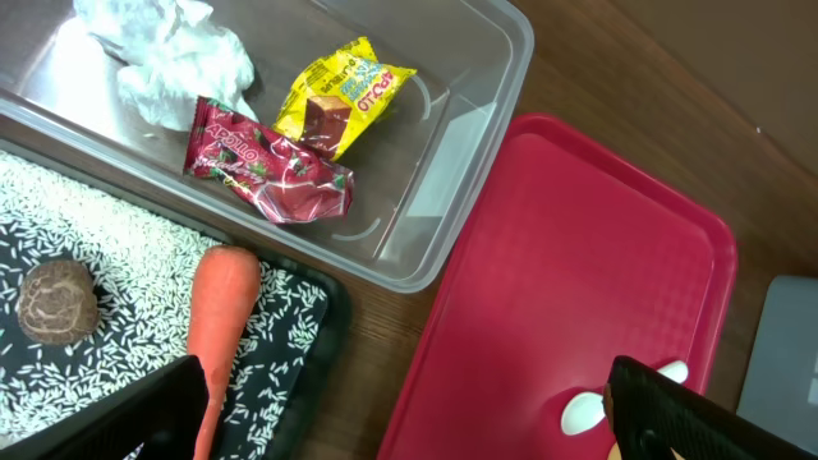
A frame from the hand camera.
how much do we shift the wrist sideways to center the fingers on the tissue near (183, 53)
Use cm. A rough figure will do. left 13
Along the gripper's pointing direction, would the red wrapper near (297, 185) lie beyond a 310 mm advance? No
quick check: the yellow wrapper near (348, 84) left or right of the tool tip left
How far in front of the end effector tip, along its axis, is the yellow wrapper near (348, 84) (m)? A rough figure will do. 0.22
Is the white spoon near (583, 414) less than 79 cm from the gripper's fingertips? Yes
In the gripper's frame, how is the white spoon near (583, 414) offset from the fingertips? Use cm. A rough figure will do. right 15, down 23, forward 18
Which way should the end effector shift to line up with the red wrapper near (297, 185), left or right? left
